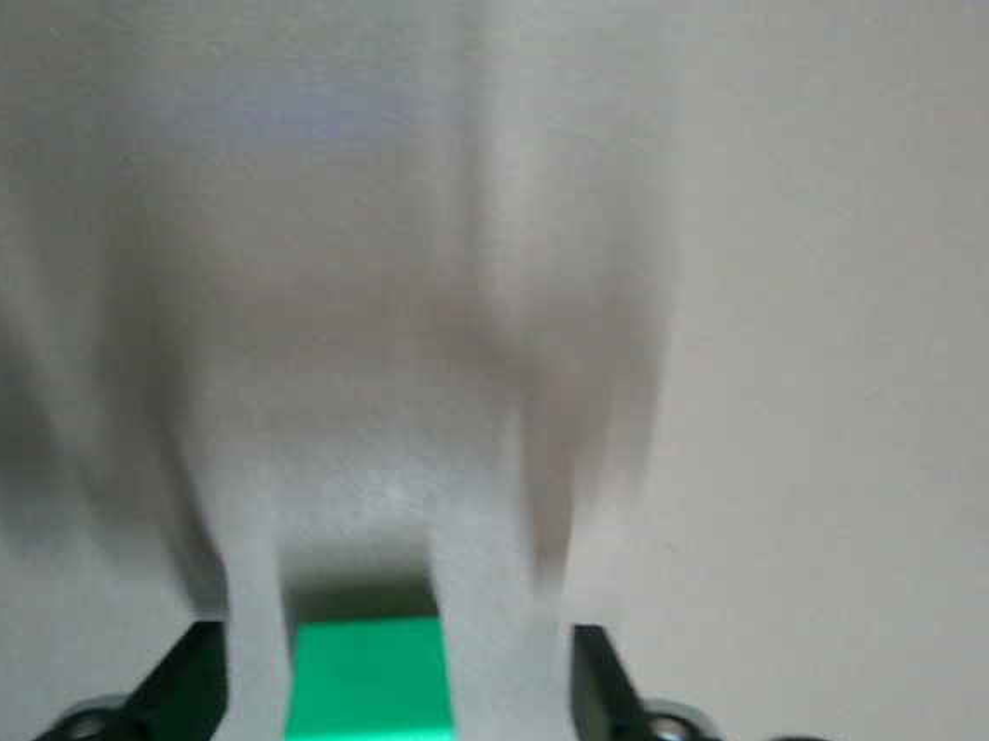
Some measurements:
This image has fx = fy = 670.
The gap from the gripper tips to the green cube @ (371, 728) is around 3.6 cm.
